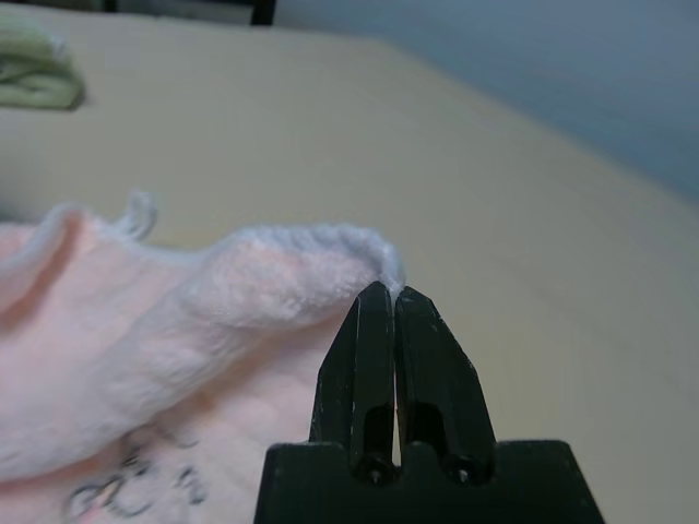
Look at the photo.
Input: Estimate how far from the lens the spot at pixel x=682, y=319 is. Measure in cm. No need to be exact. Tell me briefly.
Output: 44 cm or so.
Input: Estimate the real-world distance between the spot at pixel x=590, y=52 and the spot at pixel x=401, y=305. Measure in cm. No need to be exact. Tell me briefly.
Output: My estimate is 92 cm.
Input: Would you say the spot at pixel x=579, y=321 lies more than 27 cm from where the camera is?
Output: Yes
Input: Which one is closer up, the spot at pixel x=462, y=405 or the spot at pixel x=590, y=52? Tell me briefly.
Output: The spot at pixel x=462, y=405, I think.
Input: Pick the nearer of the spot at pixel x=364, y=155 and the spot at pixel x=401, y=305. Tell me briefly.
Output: Closer: the spot at pixel x=401, y=305
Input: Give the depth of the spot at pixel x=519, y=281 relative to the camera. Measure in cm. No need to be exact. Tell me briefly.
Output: Depth: 40 cm.
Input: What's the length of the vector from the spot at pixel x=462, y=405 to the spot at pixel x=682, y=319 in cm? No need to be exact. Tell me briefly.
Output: About 48 cm.
